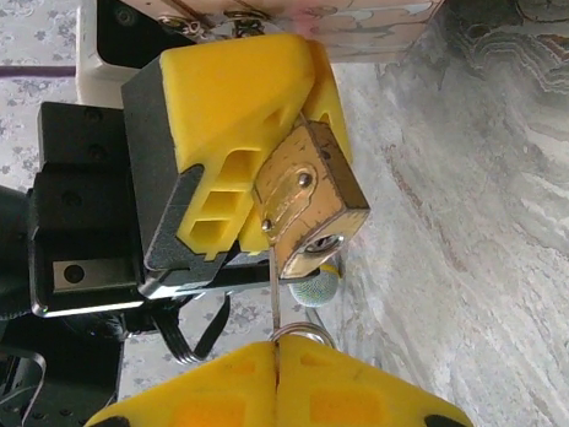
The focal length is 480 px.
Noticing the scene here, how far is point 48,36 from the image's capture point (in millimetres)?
602

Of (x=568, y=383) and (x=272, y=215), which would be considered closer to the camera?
(x=272, y=215)

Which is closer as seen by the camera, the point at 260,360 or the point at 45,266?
the point at 260,360

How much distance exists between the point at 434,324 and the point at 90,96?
0.700 feet

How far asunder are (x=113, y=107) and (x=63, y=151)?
0.096 ft

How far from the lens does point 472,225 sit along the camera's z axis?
22.0 centimetres

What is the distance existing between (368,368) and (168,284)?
3.04 inches

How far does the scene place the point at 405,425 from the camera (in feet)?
0.208

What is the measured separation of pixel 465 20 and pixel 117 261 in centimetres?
17.6

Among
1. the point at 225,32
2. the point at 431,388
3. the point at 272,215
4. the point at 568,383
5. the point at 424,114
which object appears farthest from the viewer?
the point at 431,388

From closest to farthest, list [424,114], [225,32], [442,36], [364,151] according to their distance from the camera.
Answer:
[225,32], [442,36], [424,114], [364,151]

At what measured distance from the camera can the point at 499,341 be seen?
20.9 centimetres

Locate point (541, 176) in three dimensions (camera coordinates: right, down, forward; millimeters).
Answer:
(91, -13, 170)

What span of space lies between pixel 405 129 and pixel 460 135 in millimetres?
66

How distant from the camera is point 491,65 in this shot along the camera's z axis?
0.192 m

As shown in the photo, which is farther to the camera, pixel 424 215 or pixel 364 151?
pixel 364 151

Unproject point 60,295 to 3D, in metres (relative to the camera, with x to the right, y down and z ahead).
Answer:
(-0.063, 0.023, 0.134)

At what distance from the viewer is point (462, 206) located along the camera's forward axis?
8.95 inches

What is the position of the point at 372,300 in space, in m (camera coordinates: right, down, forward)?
(0.069, 0.068, 0.385)

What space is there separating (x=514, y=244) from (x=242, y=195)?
123 mm

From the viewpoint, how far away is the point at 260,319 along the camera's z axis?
687mm

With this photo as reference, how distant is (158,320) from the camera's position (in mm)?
181

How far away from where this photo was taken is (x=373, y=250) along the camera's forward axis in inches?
14.55
